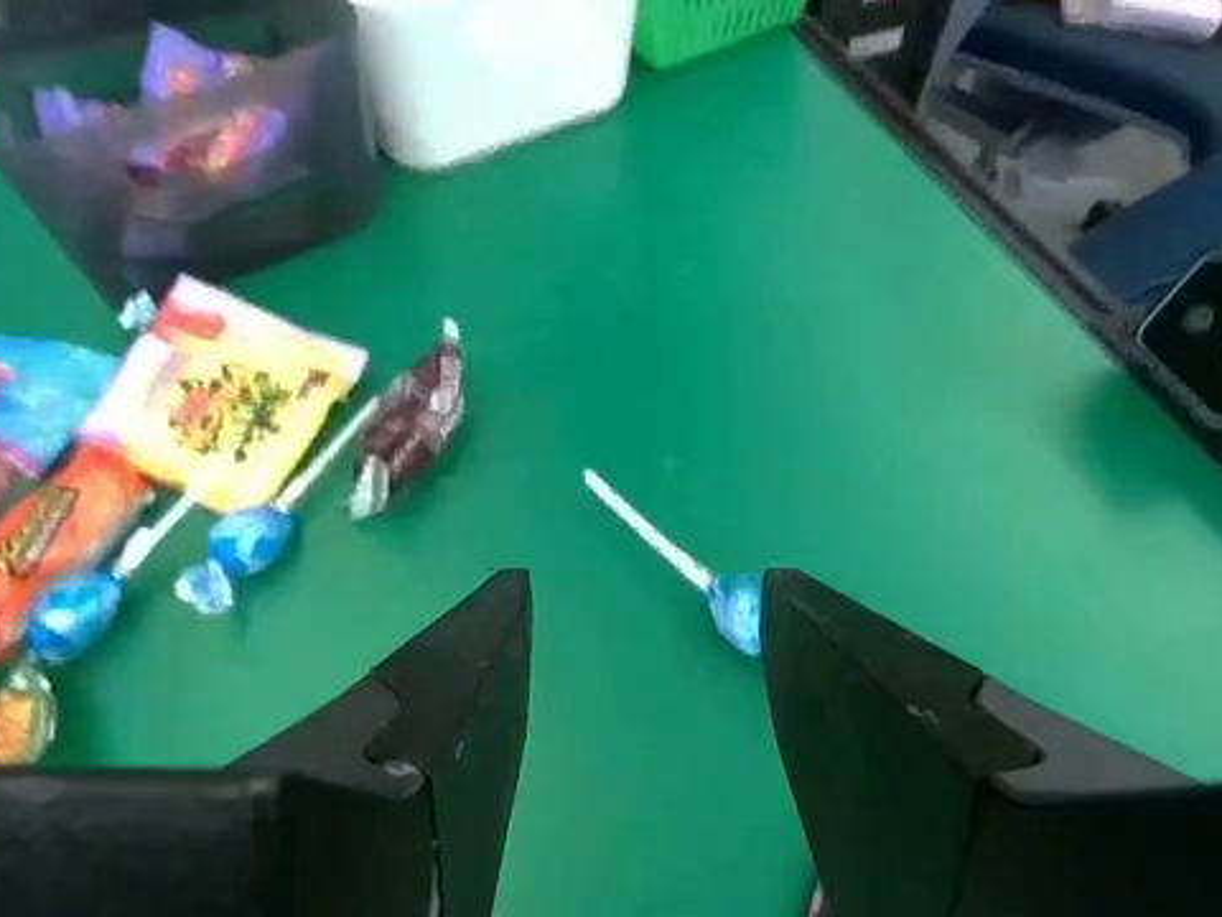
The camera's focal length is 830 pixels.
### Is the candy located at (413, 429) narrow enough for a 1 cm grip?
no

### Quick one: in the image, is the candy down or up from the white bin located at (492, 72)?
down

